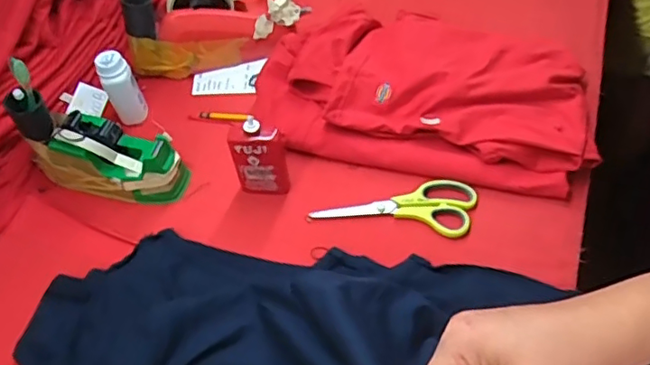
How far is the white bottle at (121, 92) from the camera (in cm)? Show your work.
Edges: (104, 50), (138, 124)
Real span parallel to the image plane ≈ 10.5 cm
Span in pixels = sqrt((138 - 104)^2 + (124 - 50)^2) = 81 px
Focal length ≈ 570 px
Distance from the camera = focal length * real span / span in pixels = 570 * 10.5 / 81 = 73.9 cm
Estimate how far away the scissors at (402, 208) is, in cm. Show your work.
Edges: (311, 212), (467, 233)
Real span parallel to the image plane ≈ 18.2 cm
Span in pixels = sqrt((467 - 311)^2 + (233 - 212)^2) = 157 px
Distance from the camera = focal length * real span / span in pixels = 570 * 18.2 / 157 = 66.1 cm
